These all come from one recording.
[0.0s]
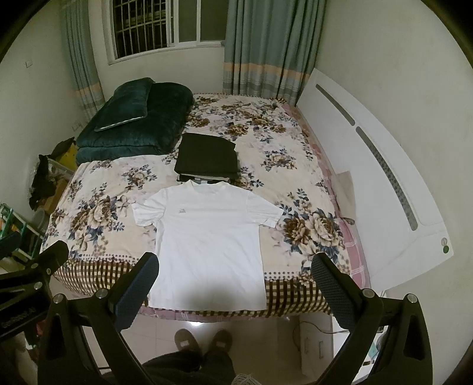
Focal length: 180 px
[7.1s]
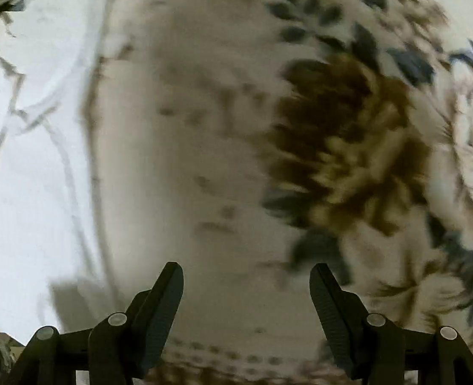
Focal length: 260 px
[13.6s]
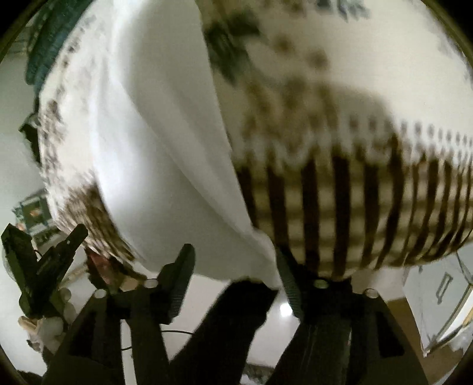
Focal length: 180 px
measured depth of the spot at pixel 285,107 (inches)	6
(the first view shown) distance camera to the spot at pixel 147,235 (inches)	21
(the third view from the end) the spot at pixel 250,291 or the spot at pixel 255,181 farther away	spot at pixel 255,181
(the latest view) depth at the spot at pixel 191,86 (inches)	7
